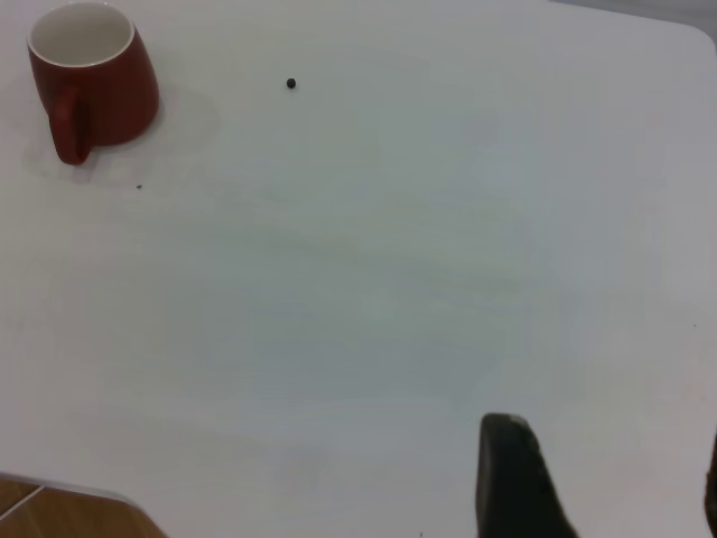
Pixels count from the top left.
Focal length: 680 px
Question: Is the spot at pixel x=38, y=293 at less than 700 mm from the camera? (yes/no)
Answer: Yes

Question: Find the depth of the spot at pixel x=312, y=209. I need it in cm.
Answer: Roughly 55.3 cm.

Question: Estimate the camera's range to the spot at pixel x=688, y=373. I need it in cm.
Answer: I'd estimate 48.9 cm.

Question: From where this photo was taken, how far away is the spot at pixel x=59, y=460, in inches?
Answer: 17.3 in or so.

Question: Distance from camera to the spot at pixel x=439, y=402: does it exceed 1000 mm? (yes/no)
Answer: No

